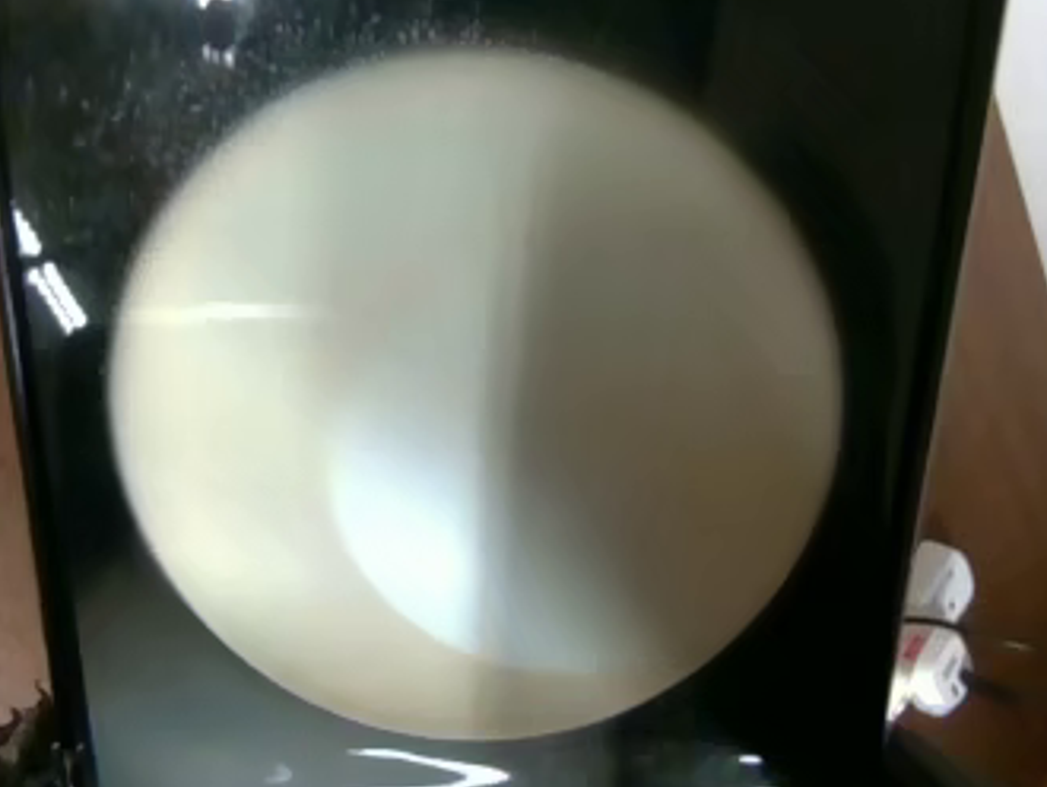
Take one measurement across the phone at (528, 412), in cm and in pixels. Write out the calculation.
Actual size ≈ 7.8 cm
Endpoints: (17, 412), (931, 412)
Size in pixels = 931 - 17 = 914 px
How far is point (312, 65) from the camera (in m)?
0.08
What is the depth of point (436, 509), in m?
0.09
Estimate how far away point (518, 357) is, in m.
0.09
